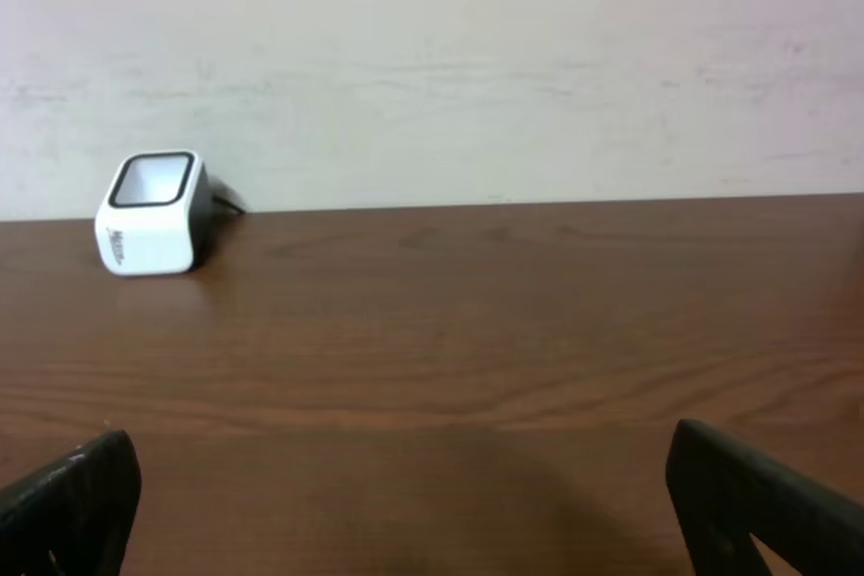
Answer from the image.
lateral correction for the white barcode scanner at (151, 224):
Left
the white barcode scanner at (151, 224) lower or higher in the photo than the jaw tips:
Higher
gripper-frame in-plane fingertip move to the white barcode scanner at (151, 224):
Left: 0.223 metres, then down: 0.074 metres
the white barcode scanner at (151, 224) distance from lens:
0.471 metres
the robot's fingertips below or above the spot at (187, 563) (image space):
Above
